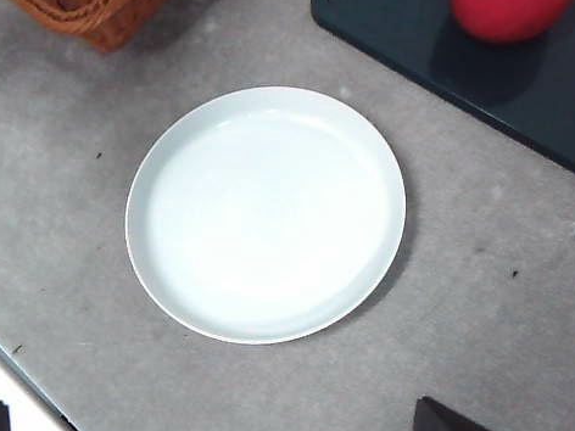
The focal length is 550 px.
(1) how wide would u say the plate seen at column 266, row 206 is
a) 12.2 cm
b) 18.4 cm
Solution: b) 18.4 cm
